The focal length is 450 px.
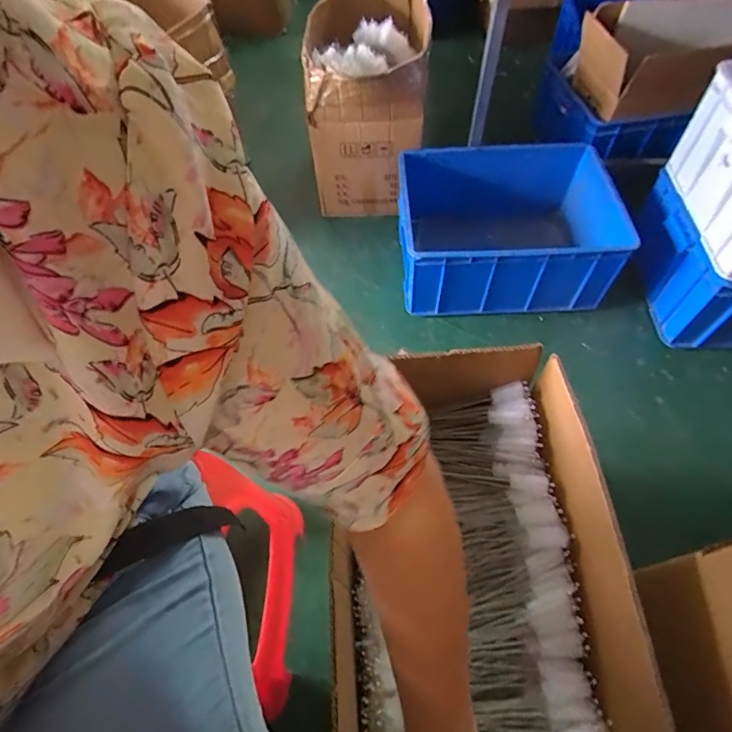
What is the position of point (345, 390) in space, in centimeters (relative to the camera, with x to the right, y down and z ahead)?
(-1.0, 1.2, 22.3)

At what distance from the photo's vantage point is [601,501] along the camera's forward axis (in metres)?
0.52

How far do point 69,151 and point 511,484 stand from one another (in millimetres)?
640

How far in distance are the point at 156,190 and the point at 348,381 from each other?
0.12m

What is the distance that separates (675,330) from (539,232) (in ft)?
1.47

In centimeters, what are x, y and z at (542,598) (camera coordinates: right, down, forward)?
(22.0, 29.0, 56.6)

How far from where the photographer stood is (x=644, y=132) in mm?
1247

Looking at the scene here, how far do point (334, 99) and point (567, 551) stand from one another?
3.648 feet

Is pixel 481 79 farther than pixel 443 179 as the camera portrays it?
No

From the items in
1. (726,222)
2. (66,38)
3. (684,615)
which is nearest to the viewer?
(66,38)

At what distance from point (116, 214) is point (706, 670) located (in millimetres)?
669

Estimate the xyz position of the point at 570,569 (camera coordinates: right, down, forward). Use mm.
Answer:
(259, 258, 576)

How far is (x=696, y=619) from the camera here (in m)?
0.50

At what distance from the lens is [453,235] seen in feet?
4.54

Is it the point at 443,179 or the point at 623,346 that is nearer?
the point at 623,346

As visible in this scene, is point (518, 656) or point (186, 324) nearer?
point (186, 324)

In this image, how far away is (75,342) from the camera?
13.6 centimetres

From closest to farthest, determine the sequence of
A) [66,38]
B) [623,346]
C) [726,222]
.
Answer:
[66,38] < [726,222] < [623,346]

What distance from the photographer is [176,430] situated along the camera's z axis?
181 mm

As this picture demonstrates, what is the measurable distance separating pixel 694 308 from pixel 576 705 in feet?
2.94

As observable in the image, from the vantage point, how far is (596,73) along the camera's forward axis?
3.889ft

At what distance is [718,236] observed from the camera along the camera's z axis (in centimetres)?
91.6

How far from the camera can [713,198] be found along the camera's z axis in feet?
3.10
